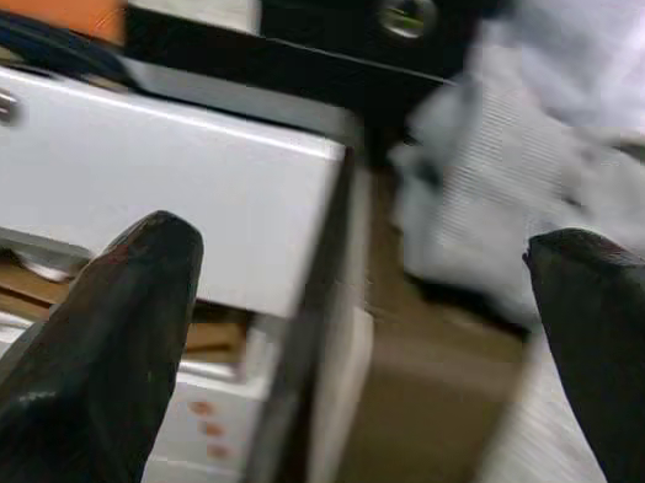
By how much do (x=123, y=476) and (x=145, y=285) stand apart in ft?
0.085

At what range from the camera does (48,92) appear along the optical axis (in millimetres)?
304

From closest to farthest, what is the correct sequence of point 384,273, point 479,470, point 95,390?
point 95,390 → point 479,470 → point 384,273

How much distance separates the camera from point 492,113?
216 mm

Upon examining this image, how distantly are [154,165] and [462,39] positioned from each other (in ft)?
0.668

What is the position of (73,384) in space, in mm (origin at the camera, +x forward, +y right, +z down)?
(57, -28, 16)

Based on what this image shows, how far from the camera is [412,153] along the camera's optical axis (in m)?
0.254

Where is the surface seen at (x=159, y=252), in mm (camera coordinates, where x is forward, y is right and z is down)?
(79, -26, 2)

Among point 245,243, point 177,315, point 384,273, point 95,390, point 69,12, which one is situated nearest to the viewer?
point 95,390

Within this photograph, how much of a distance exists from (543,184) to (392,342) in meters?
0.095

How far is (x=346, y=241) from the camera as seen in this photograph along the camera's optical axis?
0.286 m

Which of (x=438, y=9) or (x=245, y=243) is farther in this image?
(x=245, y=243)

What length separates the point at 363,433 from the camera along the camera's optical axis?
0.223 meters

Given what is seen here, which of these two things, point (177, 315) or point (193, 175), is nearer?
point (177, 315)

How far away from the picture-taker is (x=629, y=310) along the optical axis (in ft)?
0.233

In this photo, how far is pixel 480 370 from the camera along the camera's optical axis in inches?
8.81

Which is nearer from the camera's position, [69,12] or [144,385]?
[144,385]

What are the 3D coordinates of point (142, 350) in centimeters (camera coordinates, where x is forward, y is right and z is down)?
(7.0, -2.5, 1.5)

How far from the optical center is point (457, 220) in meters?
0.218

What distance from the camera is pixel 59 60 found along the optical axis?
302 mm

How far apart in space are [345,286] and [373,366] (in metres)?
0.052

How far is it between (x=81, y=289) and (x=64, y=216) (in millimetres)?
322

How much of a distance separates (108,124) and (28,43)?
0.215 feet
